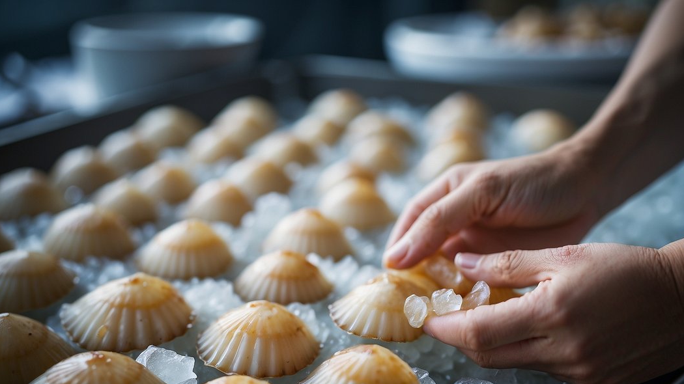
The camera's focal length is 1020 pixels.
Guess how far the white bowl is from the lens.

103.9cm.

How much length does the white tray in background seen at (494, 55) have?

My estimate is 27.2cm.

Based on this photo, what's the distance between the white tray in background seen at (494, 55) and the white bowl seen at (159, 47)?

That's roughly 35.6cm.

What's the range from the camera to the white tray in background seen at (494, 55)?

Depth: 111.1cm.

